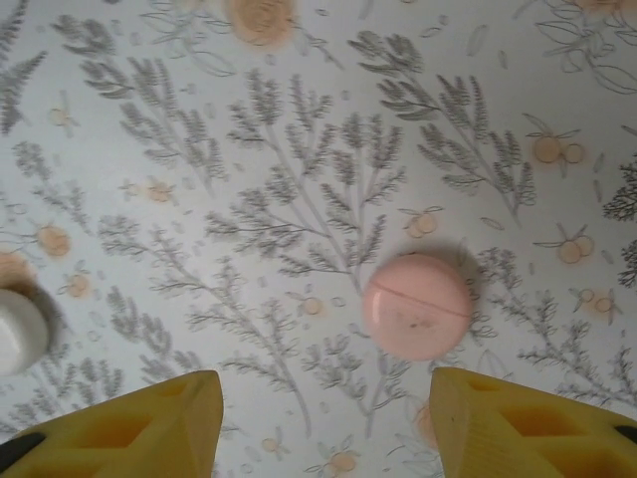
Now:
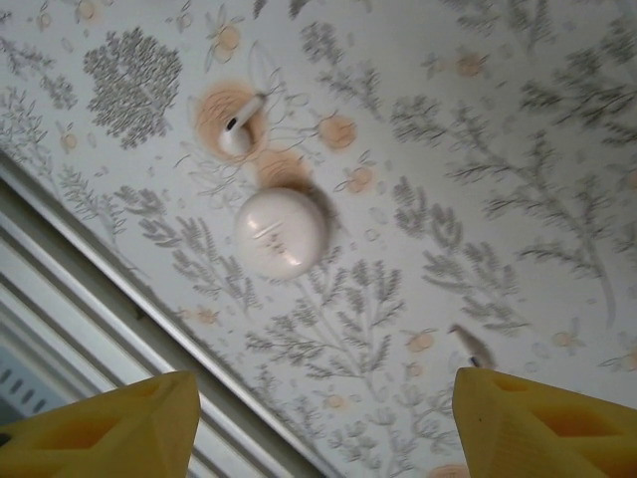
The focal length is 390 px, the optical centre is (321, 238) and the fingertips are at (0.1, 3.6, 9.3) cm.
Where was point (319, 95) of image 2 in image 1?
[35, 206]
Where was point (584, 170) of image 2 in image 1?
[267, 295]
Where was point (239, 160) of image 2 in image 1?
out of view
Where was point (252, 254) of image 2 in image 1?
out of view
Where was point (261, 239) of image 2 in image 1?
out of view
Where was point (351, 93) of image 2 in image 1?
[62, 207]
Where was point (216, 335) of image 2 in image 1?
out of view
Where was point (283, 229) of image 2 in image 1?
out of view
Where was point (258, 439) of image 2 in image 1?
out of view
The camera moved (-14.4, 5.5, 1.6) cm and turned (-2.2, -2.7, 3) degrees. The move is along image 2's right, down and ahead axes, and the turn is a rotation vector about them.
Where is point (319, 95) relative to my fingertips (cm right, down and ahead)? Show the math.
Match in image 1: (35, 206)
Lens distortion: small
Corrected for the turn = (35, 206) rotated by (2.2, 2.7, -3) degrees = (60, 206)
Disparity in x = 60 − 319 = -259 px
Pixels from centre = 60 − 321 = -261 px
Depth = (focal length × move right − pixels from centre × move ahead) ÷ disparity = (390 × (-14.4) − (-261) × 1.6) ÷ (-259) = (-5616 − (-417.6)) ÷ (-259) = -5198.4 ÷ (-259) = 20.1 cm
Right of the camera = (x − centre x) × depth ÷ focal length = (319 − 321) × 20.1 ÷ 390 = -0.1 cm
Down from the camera = (y − centre y) × depth ÷ focal length = (95 − 238) × 20.1 ÷ 390 = -7.4 cm
From the fingertips = (right, down, depth) − fingertips = (-0.1, -7.4, 20.1) − (0.1, 3.6, 9.3) = (-0.2, -11.0, 10.8) cm
Between the fingers? no
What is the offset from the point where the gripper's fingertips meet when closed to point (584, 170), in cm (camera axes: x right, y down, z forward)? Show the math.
Match in image 1: (267, 295)
Lens distortion: small
Corrected for the turn = (267, 295) rotated by (2.2, 2.7, -3) degrees = (288, 282)
Disparity in x = 288 − 584 = -296 px
Pixels from centre = 288 − 321 = -33 px
Depth = (focal length × move right − pixels from centre × move ahead) ÷ disparity = (390 × (-14.4) − (-33) × 1.6) ÷ (-296) = (-5616 − (-52.8)) ÷ (-296) = -5563.2 ÷ (-296) = 18.8 cm
Right of the camera ≈ 12.9 cm
Down from the camera ≈ -3.3 cm
From the fingertips = (right, down, depth) − fingertips = (12.9, -3.3, 18.8) − (0.1, 3.6, 9.3) = (12.8, -6.9, 9.5) cm
Between the fingers? no
